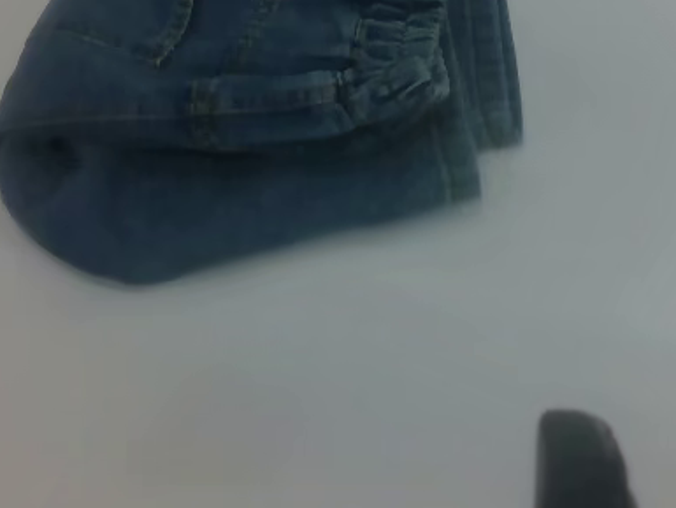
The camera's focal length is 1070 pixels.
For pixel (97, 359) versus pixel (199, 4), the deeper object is pixel (199, 4).
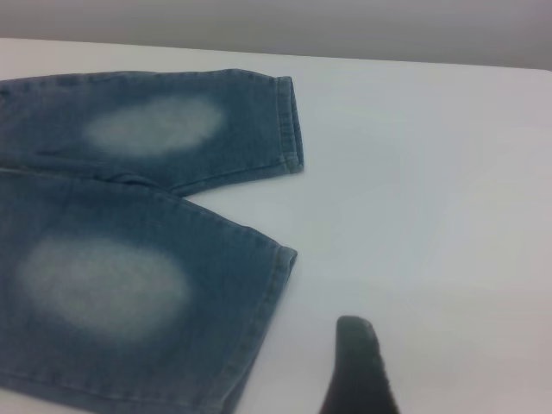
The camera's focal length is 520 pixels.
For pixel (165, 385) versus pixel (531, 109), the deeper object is pixel (531, 109).
